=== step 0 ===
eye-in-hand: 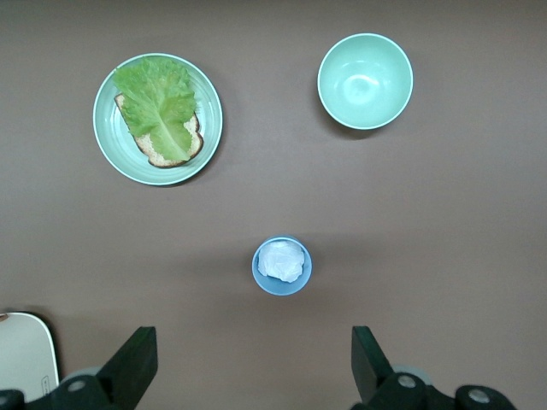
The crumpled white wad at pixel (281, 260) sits 323 mm from the gripper's fingertips.
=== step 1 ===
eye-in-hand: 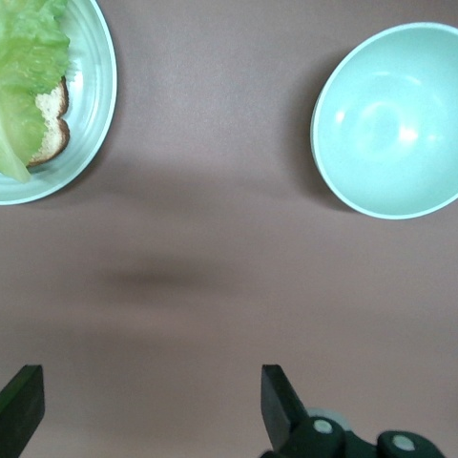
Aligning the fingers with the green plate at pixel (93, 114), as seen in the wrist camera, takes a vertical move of 145 mm up.
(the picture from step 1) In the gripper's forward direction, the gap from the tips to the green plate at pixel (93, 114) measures 147 mm.
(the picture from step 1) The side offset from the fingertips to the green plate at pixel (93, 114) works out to 57 mm left.
